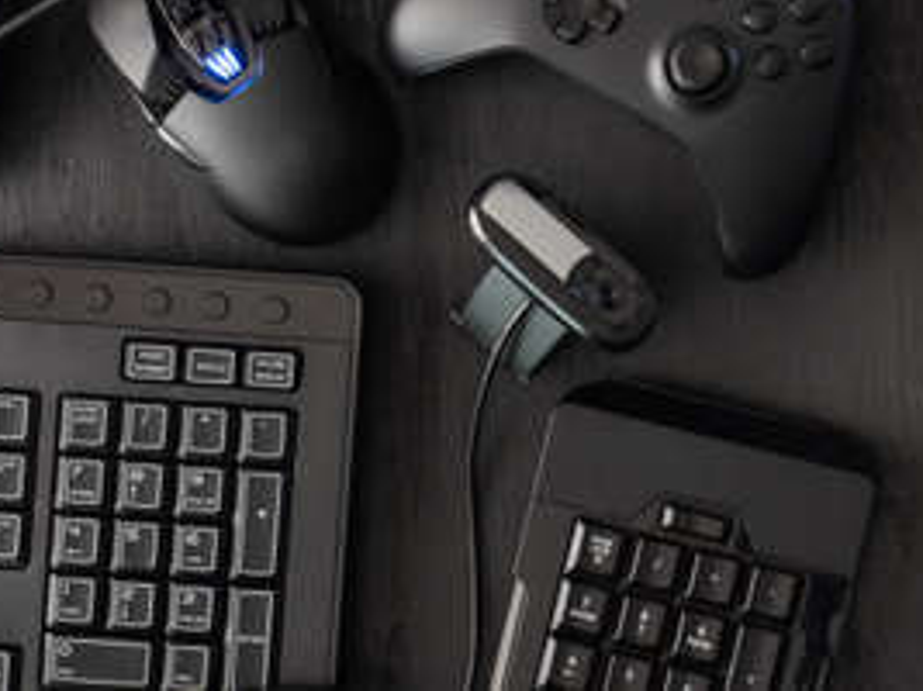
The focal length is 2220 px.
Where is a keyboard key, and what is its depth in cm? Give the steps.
Position in the image: (257, 526)
Edges: (254, 578), (264, 475)
Apparent size = sqrt((264 - 254)**2 + (578 - 475)**2) = 103 px
Actual size ~ 3.4 cm
Distance = focal length * actual size / apparent size = 2220 * 3.4 / 103 = 73.3 cm
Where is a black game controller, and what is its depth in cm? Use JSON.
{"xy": [651, 22], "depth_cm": 72.8}
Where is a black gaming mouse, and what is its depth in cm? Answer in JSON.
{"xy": [247, 81], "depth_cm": 71.9}
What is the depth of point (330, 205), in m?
0.726
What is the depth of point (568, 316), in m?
0.715
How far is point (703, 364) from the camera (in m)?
0.751
